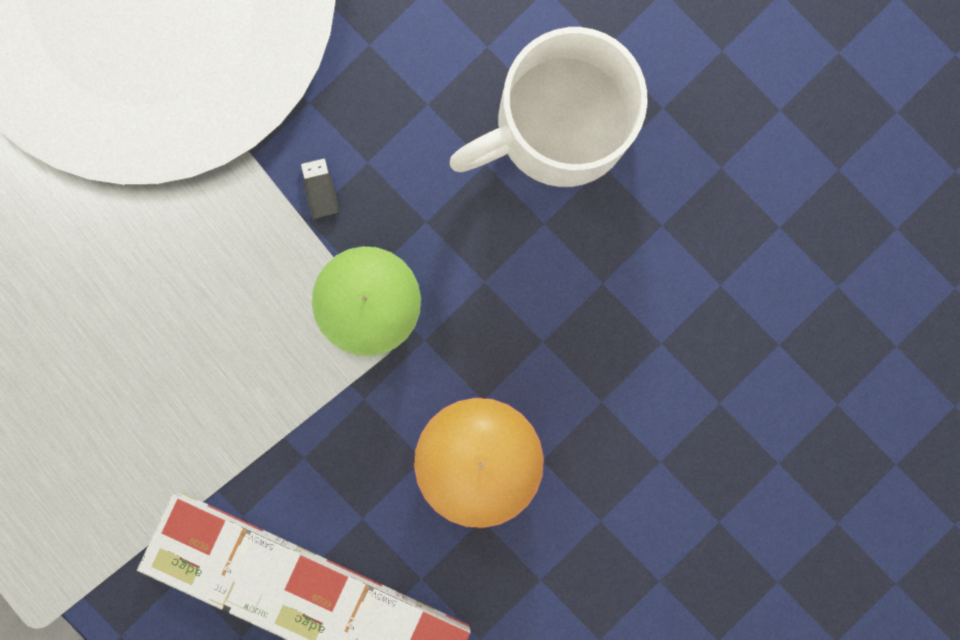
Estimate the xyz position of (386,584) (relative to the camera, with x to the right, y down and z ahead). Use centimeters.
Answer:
(-5.5, 15.6, 113.4)

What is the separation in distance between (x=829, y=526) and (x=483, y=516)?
215mm

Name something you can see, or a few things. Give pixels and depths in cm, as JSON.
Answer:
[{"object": "mug", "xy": [565, 109], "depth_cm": 114.5}, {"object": "plug", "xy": [319, 190], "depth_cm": 113.4}]

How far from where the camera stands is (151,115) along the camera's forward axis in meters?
1.135

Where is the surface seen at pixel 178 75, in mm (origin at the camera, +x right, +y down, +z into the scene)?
(-179, -145, 1139)

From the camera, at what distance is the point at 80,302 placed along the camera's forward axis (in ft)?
3.726

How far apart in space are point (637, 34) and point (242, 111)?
240 millimetres

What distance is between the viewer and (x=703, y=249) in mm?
1148

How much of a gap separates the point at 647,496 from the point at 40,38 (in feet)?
1.480

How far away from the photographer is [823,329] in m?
1.148

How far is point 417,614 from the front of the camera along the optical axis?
42.98 inches

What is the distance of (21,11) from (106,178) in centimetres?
11.6

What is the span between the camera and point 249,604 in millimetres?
1090

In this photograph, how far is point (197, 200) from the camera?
114.0cm

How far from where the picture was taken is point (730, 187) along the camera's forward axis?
1.150 meters
